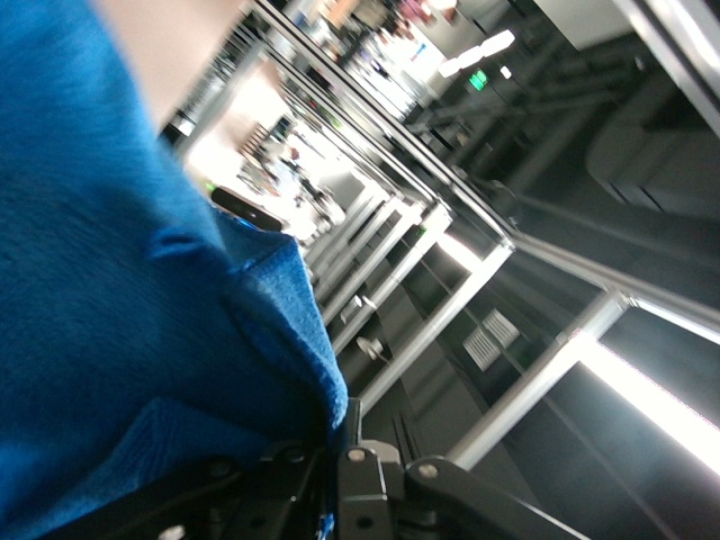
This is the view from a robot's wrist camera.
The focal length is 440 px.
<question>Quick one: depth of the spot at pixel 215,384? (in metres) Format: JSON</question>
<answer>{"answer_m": 0.125}</answer>
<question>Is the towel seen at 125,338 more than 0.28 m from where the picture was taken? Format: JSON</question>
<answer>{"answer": false}</answer>
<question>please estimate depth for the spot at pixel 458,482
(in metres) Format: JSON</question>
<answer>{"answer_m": 0.105}</answer>
